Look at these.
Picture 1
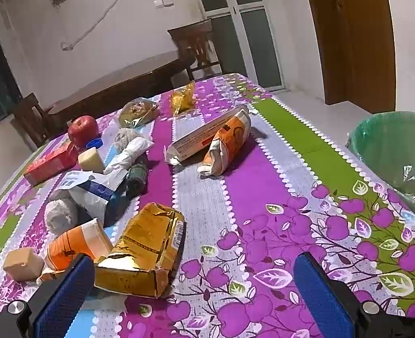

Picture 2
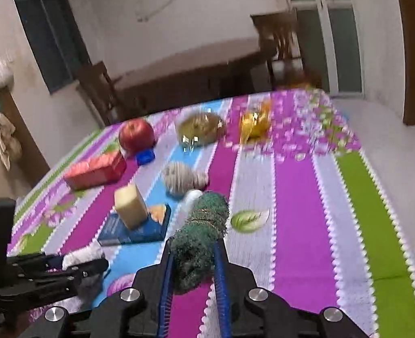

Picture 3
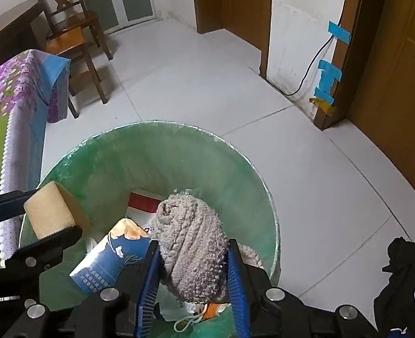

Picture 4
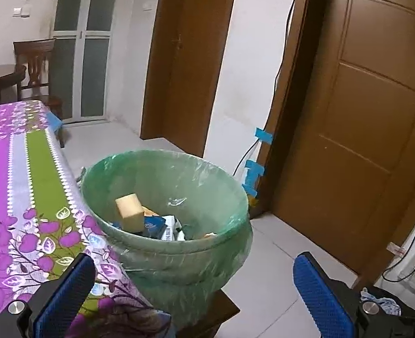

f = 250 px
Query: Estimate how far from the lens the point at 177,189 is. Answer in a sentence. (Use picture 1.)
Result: From the lens, the point at 177,189 is about 0.298 m away.
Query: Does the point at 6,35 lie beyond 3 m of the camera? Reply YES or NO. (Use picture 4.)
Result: NO
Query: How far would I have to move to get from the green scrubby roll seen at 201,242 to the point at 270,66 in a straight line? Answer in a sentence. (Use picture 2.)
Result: The Euclidean distance from the green scrubby roll seen at 201,242 to the point at 270,66 measures 2.304 m.
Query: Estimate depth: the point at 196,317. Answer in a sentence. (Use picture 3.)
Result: In camera coordinates, the point at 196,317 has a depth of 0.253 m.
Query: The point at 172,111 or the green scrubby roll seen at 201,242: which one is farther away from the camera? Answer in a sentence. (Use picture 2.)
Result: From the camera's viewpoint, the farther of the point at 172,111 and the green scrubby roll seen at 201,242 is the point at 172,111.
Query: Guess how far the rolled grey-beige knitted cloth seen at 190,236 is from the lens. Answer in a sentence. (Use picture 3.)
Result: The rolled grey-beige knitted cloth seen at 190,236 has a depth from the camera of 0.108 m.
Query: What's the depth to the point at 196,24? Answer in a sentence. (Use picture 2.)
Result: Measured from the camera, the point at 196,24 is 2.093 m away.
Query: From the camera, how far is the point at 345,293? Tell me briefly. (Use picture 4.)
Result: The point at 345,293 is at a depth of 0.072 m.
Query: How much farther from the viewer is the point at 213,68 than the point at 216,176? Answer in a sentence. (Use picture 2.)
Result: Compared with the point at 216,176, the point at 213,68 is farther from the lens by 0.815 m.
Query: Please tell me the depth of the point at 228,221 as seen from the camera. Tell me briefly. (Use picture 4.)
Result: The depth of the point at 228,221 is 0.408 m.
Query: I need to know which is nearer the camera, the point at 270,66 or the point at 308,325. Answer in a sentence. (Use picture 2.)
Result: Between the point at 270,66 and the point at 308,325, the one that comes first in depth is the point at 308,325.
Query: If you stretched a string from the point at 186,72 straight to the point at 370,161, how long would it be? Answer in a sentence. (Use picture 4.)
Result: The estimated distance from the point at 370,161 to the point at 186,72 is 1.630 m.
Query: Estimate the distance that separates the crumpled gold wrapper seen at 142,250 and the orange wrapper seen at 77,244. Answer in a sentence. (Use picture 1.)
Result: The real-world distance between the crumpled gold wrapper seen at 142,250 and the orange wrapper seen at 77,244 is approximately 0.073 m.
